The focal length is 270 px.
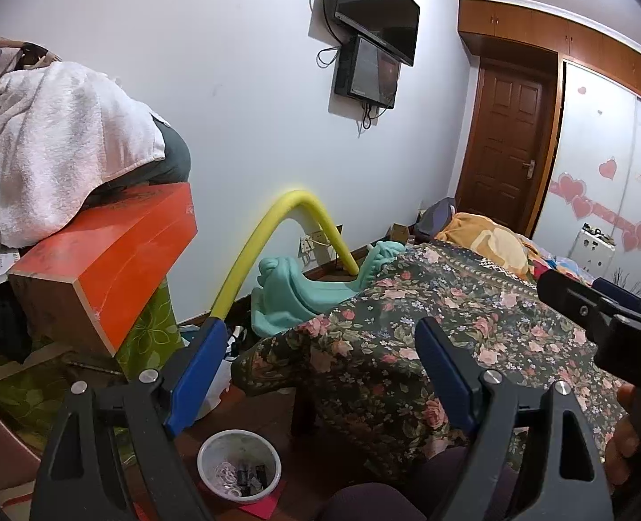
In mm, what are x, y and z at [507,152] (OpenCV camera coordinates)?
(2039, -1142, 2275)

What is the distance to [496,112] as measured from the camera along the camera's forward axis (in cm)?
220.0

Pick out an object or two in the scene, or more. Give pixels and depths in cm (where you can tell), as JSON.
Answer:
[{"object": "white towel", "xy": [49, 148]}, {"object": "orange box", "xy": [112, 268], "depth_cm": 20.9}, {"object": "small white waste bin", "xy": [239, 464], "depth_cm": 58.1}, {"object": "teal plastic toy", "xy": [303, 290], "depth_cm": 98.8}]

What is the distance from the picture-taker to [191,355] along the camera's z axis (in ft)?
0.282

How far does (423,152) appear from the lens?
196.6 centimetres

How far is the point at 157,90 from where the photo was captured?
550 mm

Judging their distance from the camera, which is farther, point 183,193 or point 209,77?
point 209,77

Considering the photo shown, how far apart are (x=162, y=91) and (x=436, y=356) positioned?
84.7cm

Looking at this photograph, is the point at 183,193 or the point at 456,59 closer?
the point at 183,193

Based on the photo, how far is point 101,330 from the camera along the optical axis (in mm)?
184

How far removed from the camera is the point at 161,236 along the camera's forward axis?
0.310 metres

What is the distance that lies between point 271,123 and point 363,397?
0.906 meters

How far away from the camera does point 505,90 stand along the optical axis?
6.661 feet

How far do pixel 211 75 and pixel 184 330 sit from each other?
2.910 ft

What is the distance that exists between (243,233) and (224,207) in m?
0.145

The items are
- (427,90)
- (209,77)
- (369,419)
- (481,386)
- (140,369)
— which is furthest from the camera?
(427,90)

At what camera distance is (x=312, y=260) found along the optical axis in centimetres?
143.5

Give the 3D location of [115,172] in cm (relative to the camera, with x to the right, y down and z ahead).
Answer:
(-28.9, -12.0, 28.9)
